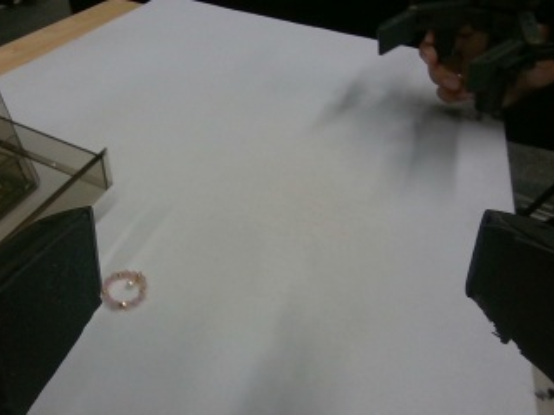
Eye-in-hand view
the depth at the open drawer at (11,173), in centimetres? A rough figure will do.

Approximately 24 cm.

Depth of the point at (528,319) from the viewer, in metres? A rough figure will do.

Approximately 0.07 m.

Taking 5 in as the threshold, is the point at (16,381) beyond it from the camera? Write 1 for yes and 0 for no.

0

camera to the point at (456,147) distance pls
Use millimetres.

Approximately 367 mm.

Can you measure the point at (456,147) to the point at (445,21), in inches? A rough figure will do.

Approximately 4 in.

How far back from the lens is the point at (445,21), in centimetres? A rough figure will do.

Approximately 33 cm.

